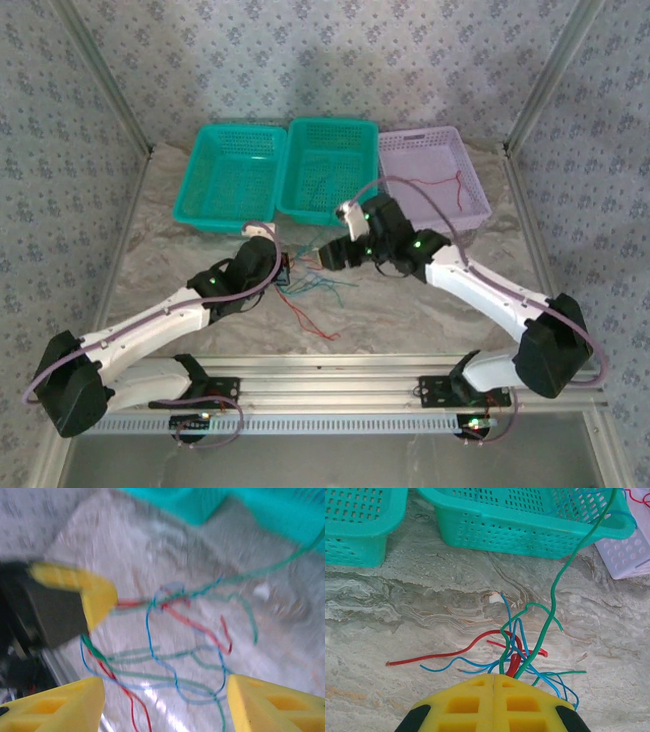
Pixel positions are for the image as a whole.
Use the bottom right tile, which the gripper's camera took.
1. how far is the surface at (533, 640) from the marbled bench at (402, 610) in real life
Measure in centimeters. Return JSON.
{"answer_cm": 17.1}
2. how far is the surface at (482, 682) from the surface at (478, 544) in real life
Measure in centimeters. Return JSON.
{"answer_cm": 22.4}
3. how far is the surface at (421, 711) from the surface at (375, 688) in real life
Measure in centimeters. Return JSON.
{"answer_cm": 17.3}
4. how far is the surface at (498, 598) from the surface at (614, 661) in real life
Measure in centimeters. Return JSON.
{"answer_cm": 19.8}
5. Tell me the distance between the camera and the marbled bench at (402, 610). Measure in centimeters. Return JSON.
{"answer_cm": 23.3}
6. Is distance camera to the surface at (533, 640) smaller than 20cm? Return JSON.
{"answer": false}
